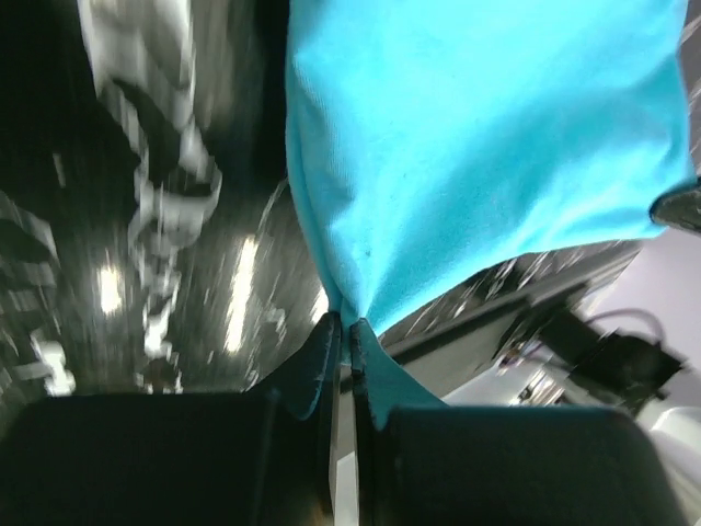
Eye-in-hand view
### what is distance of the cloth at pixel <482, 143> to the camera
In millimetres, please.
184

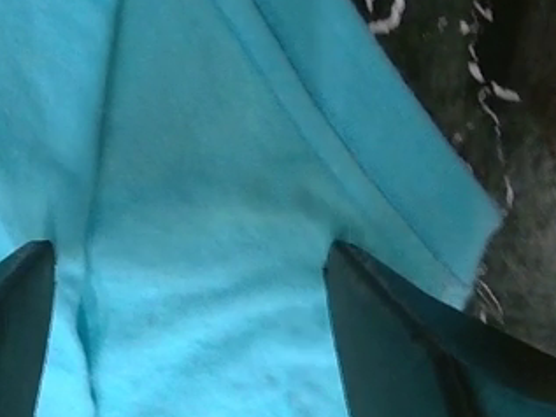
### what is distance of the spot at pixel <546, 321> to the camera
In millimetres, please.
166

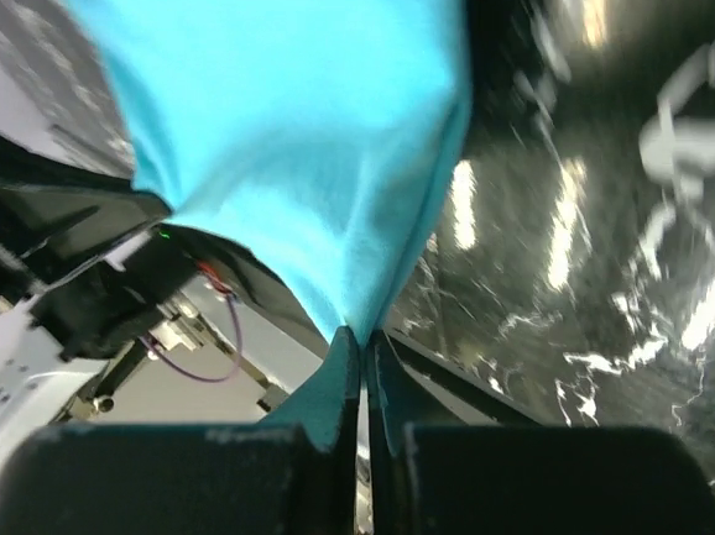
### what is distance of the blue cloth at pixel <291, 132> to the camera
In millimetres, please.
190

